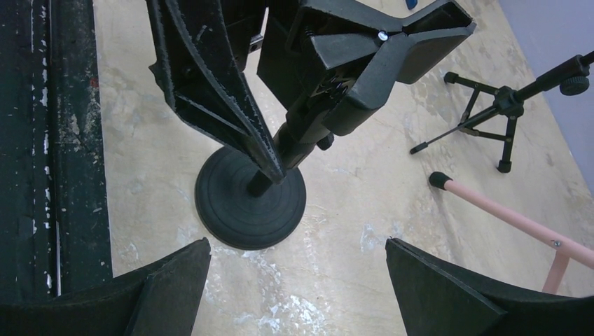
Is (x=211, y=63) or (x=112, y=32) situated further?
(x=112, y=32)

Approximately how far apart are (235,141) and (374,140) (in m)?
0.238

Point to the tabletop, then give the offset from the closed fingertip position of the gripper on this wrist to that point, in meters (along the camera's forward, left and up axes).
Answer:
(351, 210), offset (0.194, -0.057, -0.008)

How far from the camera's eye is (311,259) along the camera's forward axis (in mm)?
307

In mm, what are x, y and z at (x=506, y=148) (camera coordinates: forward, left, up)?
(413, -279, 31)

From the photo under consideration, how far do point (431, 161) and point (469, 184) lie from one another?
68 mm

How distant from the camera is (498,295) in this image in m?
0.068

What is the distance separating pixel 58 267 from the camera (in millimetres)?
235

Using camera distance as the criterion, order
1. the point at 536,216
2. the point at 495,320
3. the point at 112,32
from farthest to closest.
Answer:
the point at 536,216 → the point at 112,32 → the point at 495,320

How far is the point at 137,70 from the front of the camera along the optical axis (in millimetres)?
308

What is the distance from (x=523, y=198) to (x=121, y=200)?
522 millimetres

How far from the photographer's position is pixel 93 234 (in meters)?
0.250

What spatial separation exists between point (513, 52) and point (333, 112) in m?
0.636

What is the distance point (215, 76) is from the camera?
13.9 centimetres

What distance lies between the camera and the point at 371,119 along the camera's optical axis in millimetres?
393

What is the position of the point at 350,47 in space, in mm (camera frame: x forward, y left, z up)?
(107, -17, 44)

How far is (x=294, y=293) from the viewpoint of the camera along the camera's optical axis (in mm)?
291

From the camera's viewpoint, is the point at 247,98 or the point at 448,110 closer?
the point at 247,98
